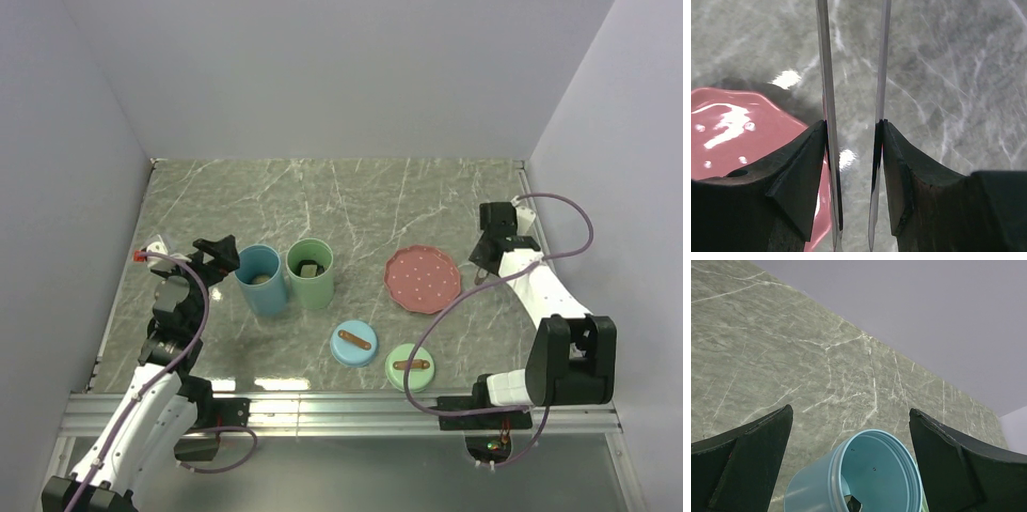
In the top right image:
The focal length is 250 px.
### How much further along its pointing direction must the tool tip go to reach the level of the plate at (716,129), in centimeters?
Along the tool axis, the plate at (716,129) sits beyond the tool tip by 4.4 cm.

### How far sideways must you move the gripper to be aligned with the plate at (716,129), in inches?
Measured sideways from the fingers, the position of the plate at (716,129) is 5.2 in to the left.

